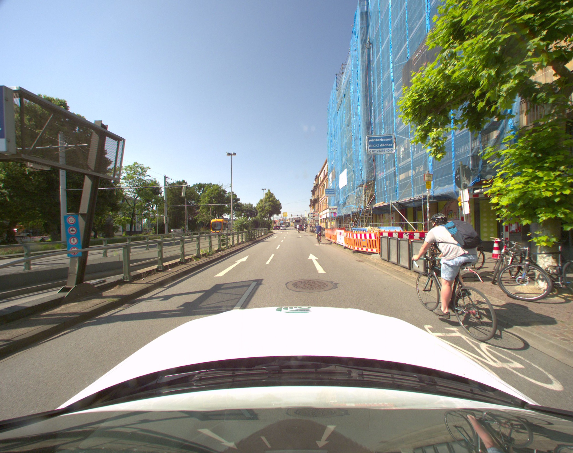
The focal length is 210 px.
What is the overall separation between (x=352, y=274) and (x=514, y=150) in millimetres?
4668

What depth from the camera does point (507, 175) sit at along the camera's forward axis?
4648 mm

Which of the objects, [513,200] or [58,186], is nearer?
[513,200]

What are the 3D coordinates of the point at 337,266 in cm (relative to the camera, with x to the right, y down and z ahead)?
(181, 155, 826)

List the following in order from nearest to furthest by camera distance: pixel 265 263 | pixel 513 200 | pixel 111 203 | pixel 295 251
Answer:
pixel 513 200, pixel 265 263, pixel 295 251, pixel 111 203

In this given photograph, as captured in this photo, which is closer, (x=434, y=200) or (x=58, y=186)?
(x=434, y=200)

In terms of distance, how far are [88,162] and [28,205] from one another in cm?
2318

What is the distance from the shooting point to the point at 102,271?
32.0 feet

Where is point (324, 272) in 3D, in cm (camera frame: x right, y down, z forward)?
(111, 153, 708)

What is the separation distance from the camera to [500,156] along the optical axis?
478 cm

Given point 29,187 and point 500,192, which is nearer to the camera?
point 500,192

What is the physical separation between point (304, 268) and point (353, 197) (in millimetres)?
15614

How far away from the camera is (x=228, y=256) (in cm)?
1210

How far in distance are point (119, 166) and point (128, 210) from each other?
59.1m

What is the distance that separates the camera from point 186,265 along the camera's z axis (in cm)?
845

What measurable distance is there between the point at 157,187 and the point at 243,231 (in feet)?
28.2

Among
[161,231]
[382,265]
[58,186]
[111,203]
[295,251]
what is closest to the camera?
[382,265]

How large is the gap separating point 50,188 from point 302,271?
93.9 feet

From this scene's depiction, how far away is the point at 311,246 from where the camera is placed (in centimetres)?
1574

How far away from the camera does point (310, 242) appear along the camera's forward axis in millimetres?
19638

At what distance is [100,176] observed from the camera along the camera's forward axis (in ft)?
17.7

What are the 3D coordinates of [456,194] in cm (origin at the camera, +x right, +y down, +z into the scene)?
(593, -108, 768)

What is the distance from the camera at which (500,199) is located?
4.34 metres
